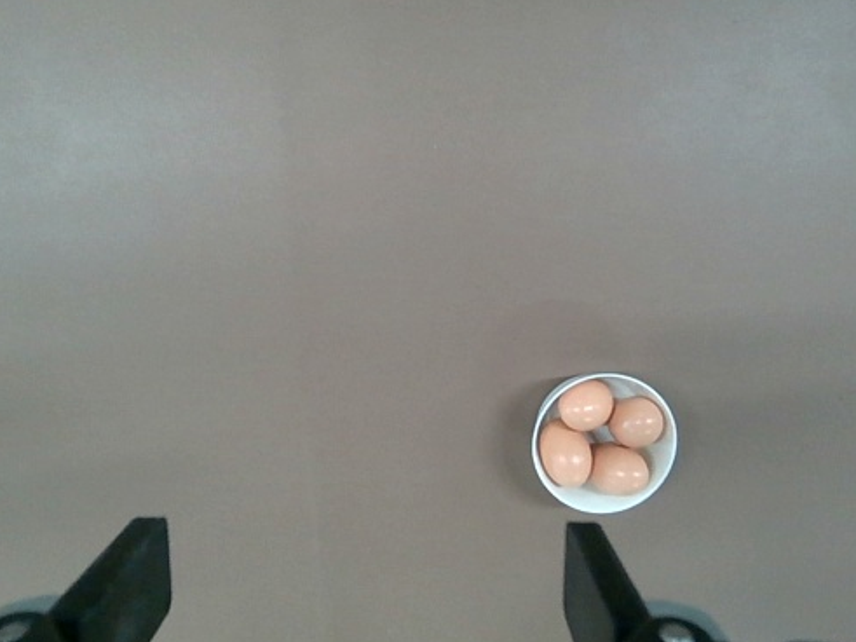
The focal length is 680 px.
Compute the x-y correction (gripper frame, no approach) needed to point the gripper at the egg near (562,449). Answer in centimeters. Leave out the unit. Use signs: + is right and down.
13.2, 11.3
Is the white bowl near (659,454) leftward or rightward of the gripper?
right
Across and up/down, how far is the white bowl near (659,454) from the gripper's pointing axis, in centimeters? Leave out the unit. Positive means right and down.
21.3, 11.9
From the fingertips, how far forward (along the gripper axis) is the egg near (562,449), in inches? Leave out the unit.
14.6
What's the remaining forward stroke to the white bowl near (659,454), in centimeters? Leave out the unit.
37.4
